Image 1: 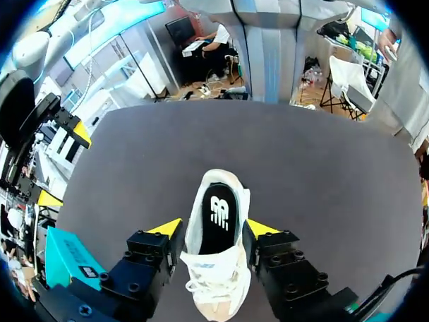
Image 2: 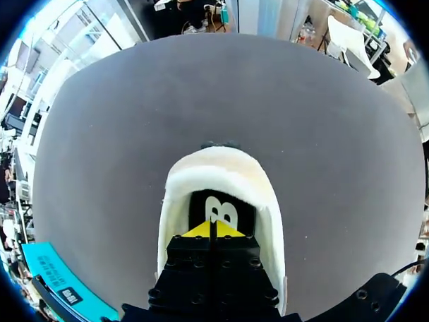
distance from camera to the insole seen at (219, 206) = 12.4 centimeters
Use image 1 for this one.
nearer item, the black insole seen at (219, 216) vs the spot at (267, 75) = the black insole seen at (219, 216)
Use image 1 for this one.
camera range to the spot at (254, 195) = 30.2 centimeters
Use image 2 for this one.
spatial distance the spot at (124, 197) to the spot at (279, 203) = 21.2 centimeters
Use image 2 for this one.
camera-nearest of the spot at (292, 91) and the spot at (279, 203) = the spot at (279, 203)
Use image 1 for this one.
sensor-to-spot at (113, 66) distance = 166.7 centimeters
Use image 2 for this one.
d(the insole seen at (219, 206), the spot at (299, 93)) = 20.3 centimeters
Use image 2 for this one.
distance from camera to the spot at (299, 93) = 18.8 centimeters
